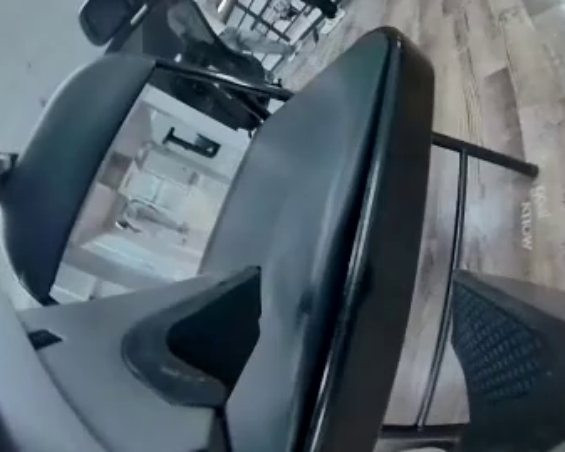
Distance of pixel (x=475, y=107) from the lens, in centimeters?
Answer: 43.6
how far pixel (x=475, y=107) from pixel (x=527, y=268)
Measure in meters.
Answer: 0.389
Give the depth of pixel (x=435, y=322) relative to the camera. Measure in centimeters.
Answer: 45.5
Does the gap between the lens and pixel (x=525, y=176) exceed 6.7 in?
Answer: Yes
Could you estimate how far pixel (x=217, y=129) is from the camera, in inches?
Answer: 30.3
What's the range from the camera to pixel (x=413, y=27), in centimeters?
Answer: 70.3
